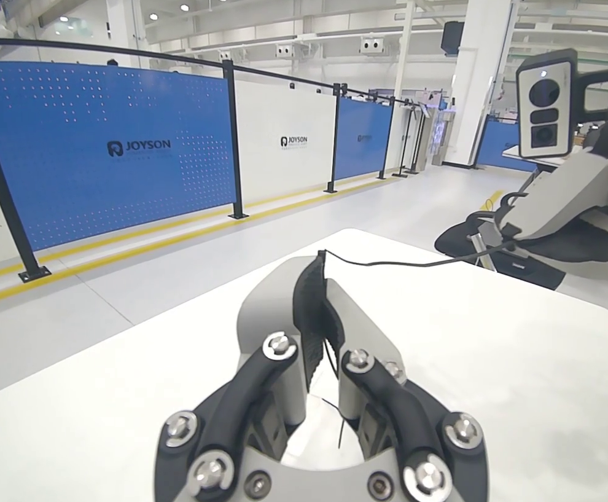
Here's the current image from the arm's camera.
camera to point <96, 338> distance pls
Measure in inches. 47.1 inches, roughly.
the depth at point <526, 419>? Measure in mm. Depth: 281 millimeters.
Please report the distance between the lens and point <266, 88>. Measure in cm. Estimated at 256.5 centimeters.
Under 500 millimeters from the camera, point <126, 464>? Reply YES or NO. YES.
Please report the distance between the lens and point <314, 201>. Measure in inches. Roughly 127.0 inches.
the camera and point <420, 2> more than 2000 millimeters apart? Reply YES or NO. YES.
